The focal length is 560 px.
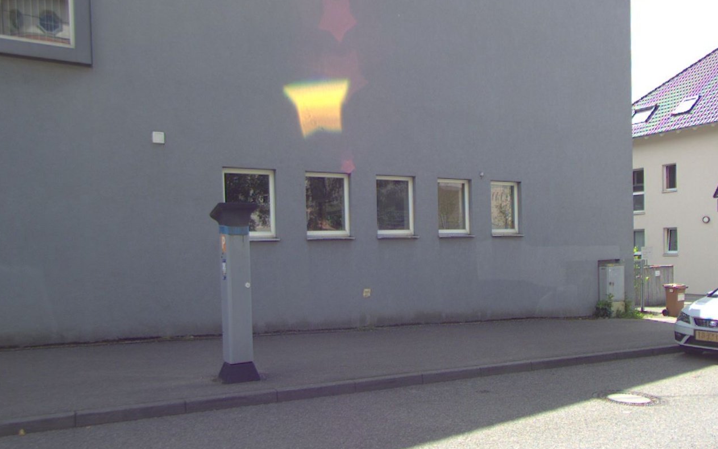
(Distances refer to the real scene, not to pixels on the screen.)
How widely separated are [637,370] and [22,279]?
348 inches

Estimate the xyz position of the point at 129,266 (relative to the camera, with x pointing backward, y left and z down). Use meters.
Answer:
(-8.97, 3.70, 0.65)

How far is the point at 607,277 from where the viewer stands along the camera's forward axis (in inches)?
593

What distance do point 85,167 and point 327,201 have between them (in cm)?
1367

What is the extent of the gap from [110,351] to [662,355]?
8.25 metres

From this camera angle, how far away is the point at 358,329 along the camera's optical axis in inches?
390

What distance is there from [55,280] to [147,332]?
1554 mm

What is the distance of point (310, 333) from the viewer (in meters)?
9.28

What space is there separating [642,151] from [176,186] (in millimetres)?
25295

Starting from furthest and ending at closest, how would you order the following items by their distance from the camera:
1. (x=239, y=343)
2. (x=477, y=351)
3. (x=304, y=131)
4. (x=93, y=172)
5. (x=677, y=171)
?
(x=677, y=171) > (x=304, y=131) > (x=93, y=172) > (x=477, y=351) > (x=239, y=343)

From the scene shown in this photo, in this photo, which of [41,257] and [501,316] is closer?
[41,257]

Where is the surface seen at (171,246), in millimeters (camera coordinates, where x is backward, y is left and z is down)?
(-9319, 3134, 356)

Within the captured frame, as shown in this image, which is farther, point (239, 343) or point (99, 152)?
point (99, 152)

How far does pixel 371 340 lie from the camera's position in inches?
344

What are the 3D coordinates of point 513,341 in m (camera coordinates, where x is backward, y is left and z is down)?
(-9.15, -2.55, 1.85)

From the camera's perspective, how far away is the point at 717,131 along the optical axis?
2496 centimetres

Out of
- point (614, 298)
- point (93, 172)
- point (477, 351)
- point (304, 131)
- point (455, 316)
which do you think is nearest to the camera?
point (477, 351)

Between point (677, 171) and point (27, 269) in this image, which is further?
point (677, 171)

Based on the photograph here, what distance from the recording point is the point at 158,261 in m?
9.19

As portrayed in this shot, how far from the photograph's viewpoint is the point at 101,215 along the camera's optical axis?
28.8 ft

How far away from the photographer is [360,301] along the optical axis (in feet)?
36.8

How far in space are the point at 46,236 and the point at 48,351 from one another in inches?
76.2

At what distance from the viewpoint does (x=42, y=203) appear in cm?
837
